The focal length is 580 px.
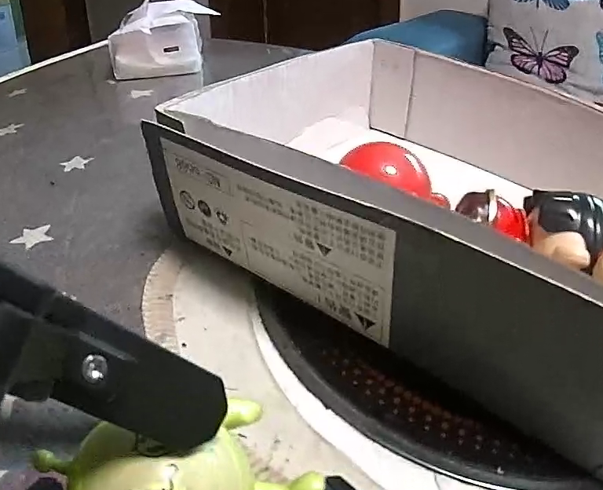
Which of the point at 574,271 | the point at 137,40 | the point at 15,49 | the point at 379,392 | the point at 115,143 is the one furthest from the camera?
the point at 15,49

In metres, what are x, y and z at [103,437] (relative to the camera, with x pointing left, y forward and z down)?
(0.043, 0.118, 0.042)

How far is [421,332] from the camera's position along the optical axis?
0.686ft

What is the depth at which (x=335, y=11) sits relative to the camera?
2409 millimetres

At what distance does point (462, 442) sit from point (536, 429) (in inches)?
1.12

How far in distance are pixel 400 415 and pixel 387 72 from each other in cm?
25.4

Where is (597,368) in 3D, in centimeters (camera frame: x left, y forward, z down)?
(-9.4, 16.4, 3.4)

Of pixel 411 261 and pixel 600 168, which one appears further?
pixel 600 168

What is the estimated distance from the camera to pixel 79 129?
1.462ft

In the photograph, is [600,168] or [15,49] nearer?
[600,168]

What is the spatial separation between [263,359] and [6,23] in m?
4.18

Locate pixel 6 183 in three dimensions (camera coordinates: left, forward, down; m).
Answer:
(0.198, 0.363, -0.048)

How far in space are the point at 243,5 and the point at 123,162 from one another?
240.0cm

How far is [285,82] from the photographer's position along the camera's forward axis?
32.7 cm

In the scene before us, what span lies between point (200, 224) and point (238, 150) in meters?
0.06

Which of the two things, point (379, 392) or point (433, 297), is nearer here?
point (433, 297)

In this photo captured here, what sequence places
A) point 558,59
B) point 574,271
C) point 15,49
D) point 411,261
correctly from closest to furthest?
point 574,271 < point 411,261 < point 558,59 < point 15,49

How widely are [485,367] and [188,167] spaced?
147mm

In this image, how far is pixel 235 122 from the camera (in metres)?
0.30

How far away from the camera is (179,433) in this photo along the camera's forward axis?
0.379ft

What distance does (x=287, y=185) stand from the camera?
21.2 centimetres

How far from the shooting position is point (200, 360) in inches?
8.95

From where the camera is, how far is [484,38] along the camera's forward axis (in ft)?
5.28
